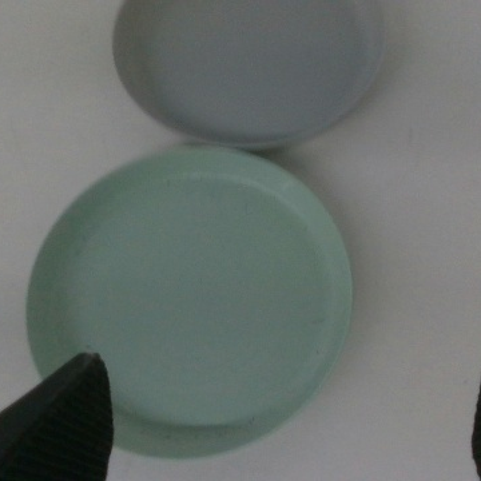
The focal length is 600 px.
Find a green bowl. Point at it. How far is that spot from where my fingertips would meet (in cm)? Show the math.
Where the fingertips would meet: at (293, 400), depth ≈ 11.9 cm
Green bowl: at (193, 274), depth ≈ 36.9 cm
Forward = object depth - fingertip depth = 36.9 - 11.9 = 25.0 cm
Right of the fingertips ≈ -4.7 cm
Down from the fingertips ≈ -1.0 cm
Distance = √(forward² + right² + down²) = √(25.0² + (-4.7)² + (-1.0)²) = 25.5 cm
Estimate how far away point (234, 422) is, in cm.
33.4
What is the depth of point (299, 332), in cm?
35.3
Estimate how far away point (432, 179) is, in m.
0.390
